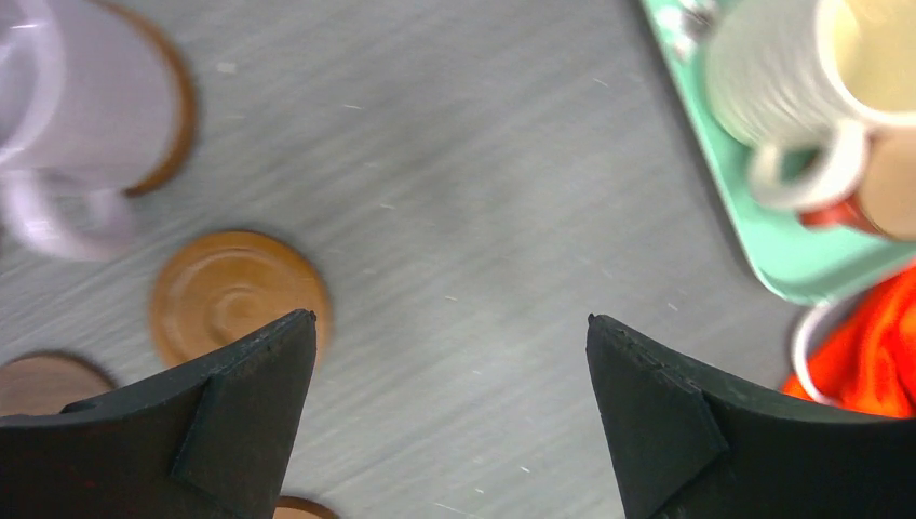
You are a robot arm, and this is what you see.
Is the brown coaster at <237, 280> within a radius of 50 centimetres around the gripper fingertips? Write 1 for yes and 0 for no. 1
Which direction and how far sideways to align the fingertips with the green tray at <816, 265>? right 24.2 centimetres
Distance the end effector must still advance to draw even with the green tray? 11.4 centimetres
